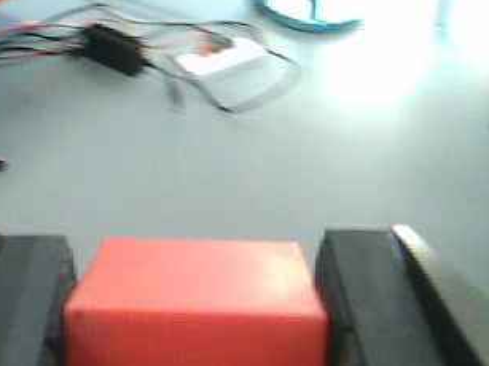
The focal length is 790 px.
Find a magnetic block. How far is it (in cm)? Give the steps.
Location: (196, 358)
Endpoints: (66, 357), (325, 357)
Span in the image = 325 - 66 = 259 px
Physical span ≈ 3.0 cm
Depth = focal length * physical span / span in the image = 790 * 3.0 / 259 = 9.2 cm
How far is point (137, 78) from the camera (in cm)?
200.4
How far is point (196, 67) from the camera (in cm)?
198.3
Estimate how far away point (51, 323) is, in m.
0.089
